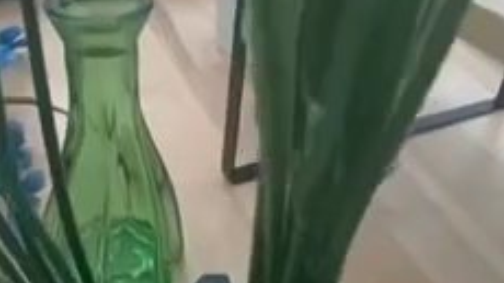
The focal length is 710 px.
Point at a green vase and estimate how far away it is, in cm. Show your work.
Pixel: (121, 183)
Endpoints: (64, 153), (151, 142)
Size in the image = √((151 − 64)² + (153 − 142)²) = 88 px
True size ≈ 3.4 cm
Depth = focal length × true size / size in the image = 710 × 3.4 / 88 = 27.4 cm
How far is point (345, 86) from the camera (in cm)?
8.3
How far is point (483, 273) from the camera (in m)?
0.33
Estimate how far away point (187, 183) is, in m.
0.37
